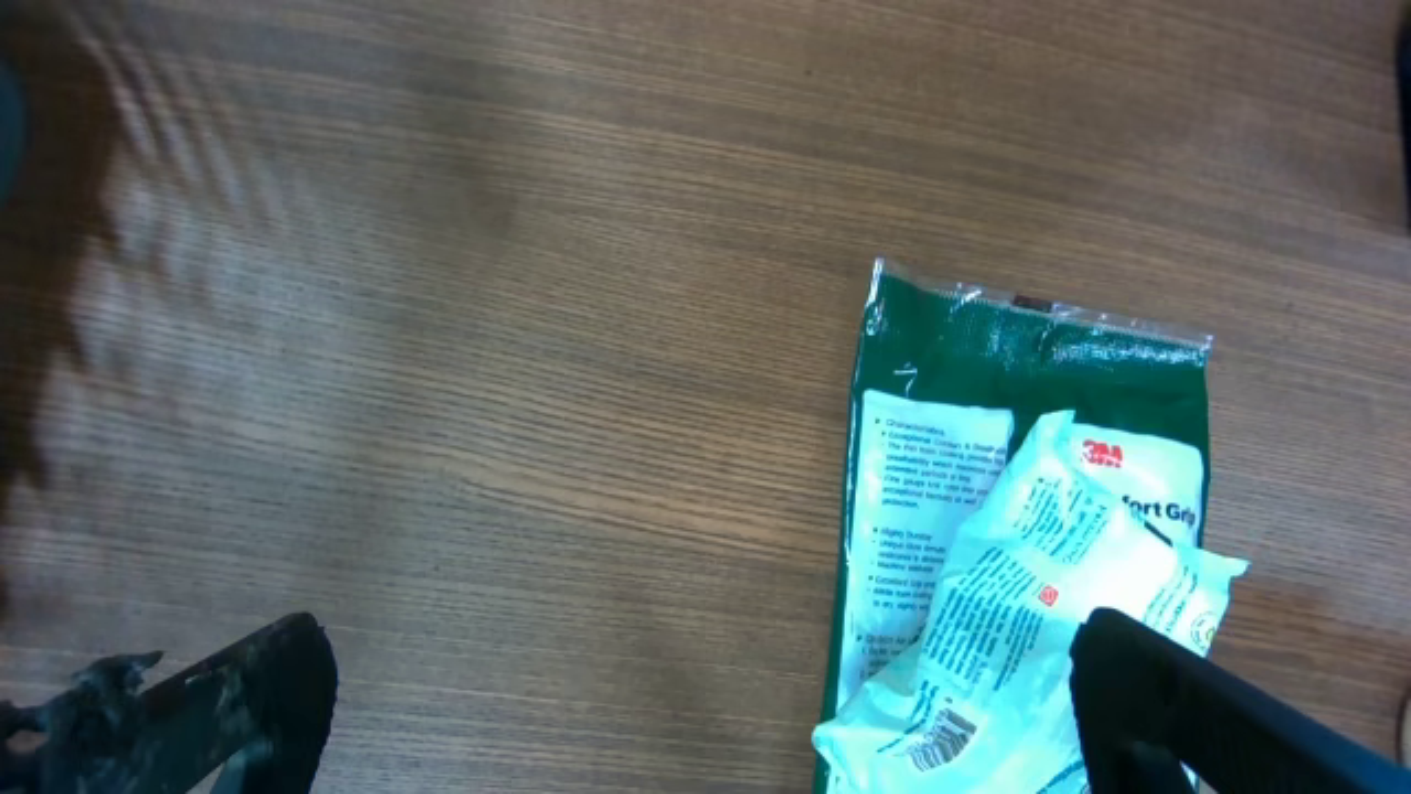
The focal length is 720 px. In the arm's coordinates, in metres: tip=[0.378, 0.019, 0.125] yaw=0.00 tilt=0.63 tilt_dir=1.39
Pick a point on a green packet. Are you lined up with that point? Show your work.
Green packet: pixel (982, 356)
Spot straight below the gripper: (647, 574)
Error right in the image ~ 0.114 m
Error up in the image ~ 0.075 m
Image right, in the arm's axes = (cos(yaw), sin(yaw)) = (cos(0.00), sin(0.00)) = (1.000, 0.000)
Image up, in the arm's axes = (-sin(yaw), cos(yaw)) = (0.000, 1.000)
Move = error right * image right + error up * image up = 0.114 * (1.000, 0.000) + 0.075 * (0.000, 1.000) = (0.114, 0.075) m
New position = tip + move = (0.378, 0.019) + (0.114, 0.075) = (0.492, 0.094) m
Length of the move = sqrt(0.114**2 + 0.075**2) = 0.136 m
Lined up (within 0.02 m)? 0.136 >= 0.02, so no
